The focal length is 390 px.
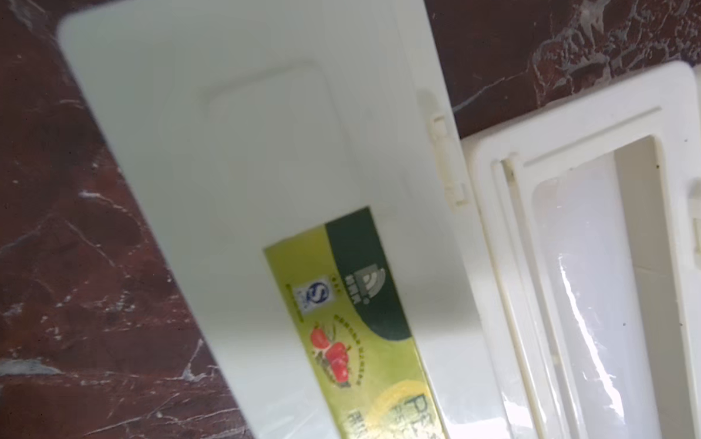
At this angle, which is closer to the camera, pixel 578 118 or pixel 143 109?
pixel 143 109

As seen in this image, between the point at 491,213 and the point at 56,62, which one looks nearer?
the point at 491,213

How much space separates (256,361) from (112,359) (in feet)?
0.399

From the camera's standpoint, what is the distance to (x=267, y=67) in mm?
101

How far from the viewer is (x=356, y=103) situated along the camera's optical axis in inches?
4.10

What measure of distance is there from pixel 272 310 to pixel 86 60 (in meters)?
0.067

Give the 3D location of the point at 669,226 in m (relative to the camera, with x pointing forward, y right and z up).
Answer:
(0.140, 0.124, -0.002)

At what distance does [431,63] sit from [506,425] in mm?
111

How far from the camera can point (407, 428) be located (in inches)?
4.63

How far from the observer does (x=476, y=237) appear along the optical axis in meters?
0.124

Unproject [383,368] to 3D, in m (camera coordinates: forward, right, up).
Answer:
(0.114, 0.010, -0.042)

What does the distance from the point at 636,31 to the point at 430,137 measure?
0.181 metres

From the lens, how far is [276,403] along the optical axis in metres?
0.111

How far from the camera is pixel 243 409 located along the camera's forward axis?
0.359 ft

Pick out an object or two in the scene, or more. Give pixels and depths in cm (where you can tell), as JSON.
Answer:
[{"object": "yellow-green label", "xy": [322, 264], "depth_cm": 10.8}, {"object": "plastic wrap roll", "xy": [589, 294]}]

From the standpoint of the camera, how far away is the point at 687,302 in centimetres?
14.3

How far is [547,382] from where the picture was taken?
0.440 ft

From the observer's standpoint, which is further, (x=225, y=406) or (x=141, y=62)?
(x=225, y=406)
